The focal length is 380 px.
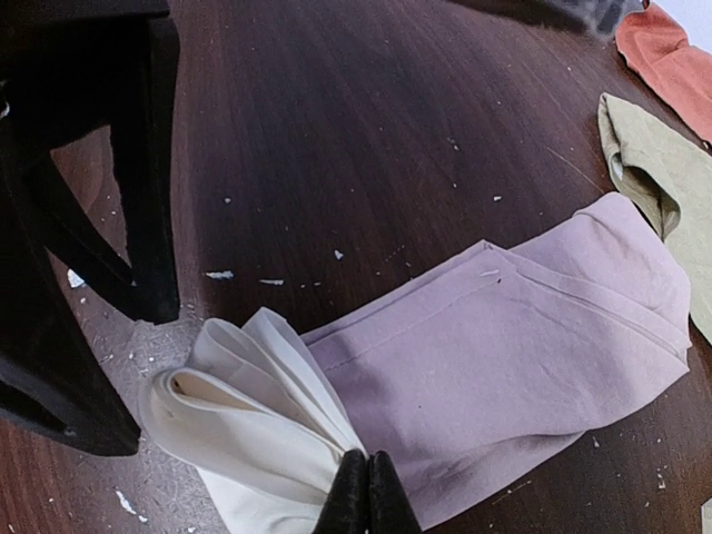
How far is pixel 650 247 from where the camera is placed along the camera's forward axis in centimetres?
15.3

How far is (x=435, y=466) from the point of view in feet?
0.399

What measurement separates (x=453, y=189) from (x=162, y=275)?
130mm

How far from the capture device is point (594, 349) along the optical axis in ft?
0.460

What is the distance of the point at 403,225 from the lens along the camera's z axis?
0.529ft

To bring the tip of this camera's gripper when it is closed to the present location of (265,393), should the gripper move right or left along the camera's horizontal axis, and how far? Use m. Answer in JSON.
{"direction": "left", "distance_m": 0.033}

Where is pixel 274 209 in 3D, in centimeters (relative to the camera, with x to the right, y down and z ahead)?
(-3.8, -2.4, 16.1)

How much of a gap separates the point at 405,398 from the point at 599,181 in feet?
0.521

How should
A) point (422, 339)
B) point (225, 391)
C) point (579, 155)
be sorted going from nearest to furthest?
point (225, 391) < point (422, 339) < point (579, 155)

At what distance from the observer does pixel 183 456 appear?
110 millimetres

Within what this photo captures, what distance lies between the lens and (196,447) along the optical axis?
0.111 metres

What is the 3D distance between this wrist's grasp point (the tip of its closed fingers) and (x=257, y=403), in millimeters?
41

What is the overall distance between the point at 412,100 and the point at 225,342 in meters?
0.155

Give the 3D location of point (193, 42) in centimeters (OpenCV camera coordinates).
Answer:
(-11.6, -15.3, 21.2)

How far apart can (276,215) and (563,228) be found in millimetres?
134

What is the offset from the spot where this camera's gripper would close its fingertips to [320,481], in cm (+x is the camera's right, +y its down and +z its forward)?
(-1.4, 1.4, 1.4)

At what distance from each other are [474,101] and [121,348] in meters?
0.218

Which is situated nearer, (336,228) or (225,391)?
(225,391)

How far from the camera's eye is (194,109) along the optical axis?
0.186 meters

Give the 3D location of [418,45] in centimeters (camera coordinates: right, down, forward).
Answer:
(3.8, -14.3, 21.6)

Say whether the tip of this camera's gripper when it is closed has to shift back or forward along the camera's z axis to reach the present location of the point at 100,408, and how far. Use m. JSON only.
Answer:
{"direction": "back", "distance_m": 0.039}

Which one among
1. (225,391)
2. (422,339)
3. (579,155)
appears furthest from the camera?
(579,155)

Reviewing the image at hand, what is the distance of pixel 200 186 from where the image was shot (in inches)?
6.51

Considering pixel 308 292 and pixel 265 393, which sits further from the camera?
pixel 308 292

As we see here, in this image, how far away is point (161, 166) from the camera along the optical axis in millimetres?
74

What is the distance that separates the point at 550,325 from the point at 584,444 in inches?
2.13

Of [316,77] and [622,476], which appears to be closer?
[622,476]
